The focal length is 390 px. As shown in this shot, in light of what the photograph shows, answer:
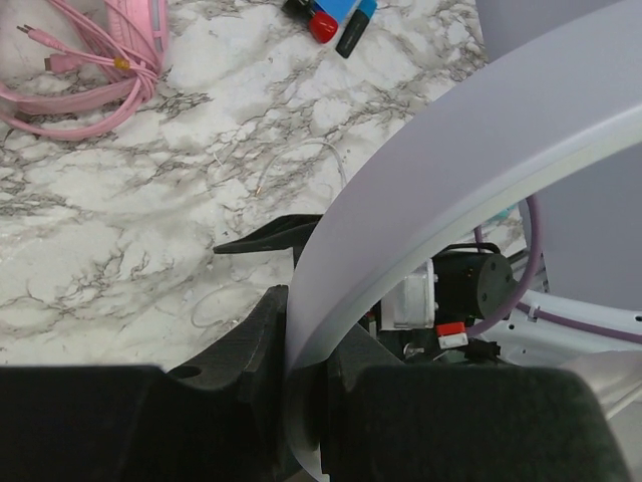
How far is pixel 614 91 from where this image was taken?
0.171 feet

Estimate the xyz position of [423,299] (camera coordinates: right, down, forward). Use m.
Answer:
(0.064, 0.035, 0.254)

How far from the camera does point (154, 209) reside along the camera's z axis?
1.507ft

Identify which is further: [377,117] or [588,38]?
[377,117]

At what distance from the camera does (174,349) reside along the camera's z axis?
46.9 cm

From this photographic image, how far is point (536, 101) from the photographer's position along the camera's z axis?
58 mm

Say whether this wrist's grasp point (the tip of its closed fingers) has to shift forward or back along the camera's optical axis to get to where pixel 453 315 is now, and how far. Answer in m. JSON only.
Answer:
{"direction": "forward", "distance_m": 0.181}

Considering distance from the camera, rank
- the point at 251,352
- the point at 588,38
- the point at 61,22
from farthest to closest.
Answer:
the point at 61,22, the point at 251,352, the point at 588,38

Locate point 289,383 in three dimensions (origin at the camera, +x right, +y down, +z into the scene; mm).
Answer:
(-8, 32, 91)

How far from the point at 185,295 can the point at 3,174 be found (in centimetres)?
22.0

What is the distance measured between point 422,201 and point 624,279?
82.0 cm

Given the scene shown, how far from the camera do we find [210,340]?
491 mm

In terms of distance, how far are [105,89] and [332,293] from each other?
0.412 meters

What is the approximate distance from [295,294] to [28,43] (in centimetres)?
47.7

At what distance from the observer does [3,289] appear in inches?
15.31

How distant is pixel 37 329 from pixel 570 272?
874 mm

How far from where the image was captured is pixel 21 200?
397 mm

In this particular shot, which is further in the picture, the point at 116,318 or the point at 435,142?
the point at 116,318

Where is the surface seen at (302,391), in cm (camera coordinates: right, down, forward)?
(-0.5, 3.4, 9.1)

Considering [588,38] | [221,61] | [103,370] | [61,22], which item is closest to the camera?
[103,370]

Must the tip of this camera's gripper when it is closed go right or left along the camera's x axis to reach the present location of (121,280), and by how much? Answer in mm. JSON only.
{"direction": "left", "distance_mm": 222}

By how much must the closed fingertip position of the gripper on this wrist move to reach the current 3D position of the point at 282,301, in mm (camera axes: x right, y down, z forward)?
(-6, -2, -28)

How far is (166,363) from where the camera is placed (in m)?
0.465

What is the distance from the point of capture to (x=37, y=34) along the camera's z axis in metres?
0.356

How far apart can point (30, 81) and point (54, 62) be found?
44 millimetres

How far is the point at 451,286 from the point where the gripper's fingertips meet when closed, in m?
0.207

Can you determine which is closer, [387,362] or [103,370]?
[103,370]
